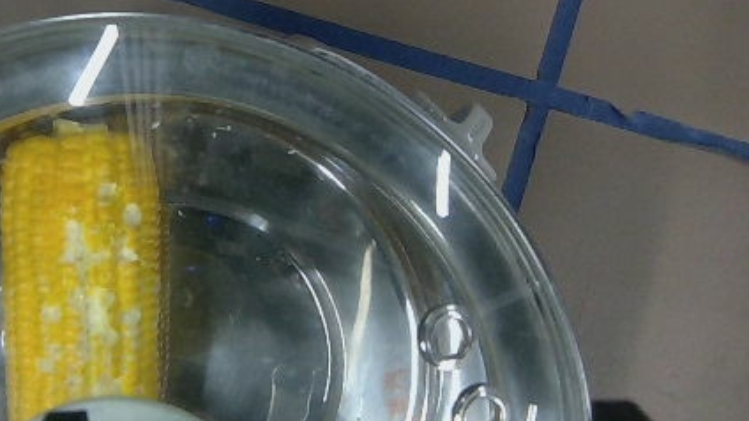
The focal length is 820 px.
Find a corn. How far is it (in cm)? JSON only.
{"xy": [80, 200], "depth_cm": 22.9}
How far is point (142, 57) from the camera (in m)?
0.213
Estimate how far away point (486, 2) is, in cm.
35.0
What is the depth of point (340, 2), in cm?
34.7
